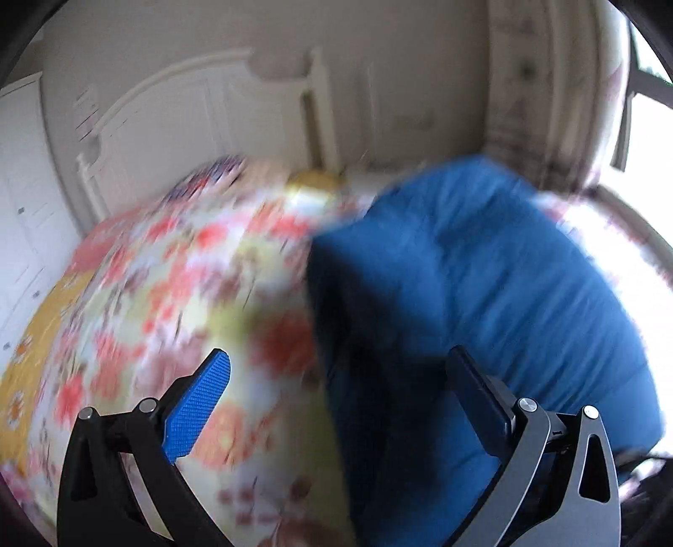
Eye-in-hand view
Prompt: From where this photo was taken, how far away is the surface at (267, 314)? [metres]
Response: roughly 0.271m

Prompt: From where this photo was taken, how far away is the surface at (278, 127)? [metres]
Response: roughly 0.933m

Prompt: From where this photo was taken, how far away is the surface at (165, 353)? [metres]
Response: roughly 0.198m

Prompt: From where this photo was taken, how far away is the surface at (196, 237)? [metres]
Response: roughly 0.332m

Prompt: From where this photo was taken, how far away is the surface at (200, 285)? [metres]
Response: roughly 0.268m

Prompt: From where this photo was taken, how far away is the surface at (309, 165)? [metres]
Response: roughly 1.050m

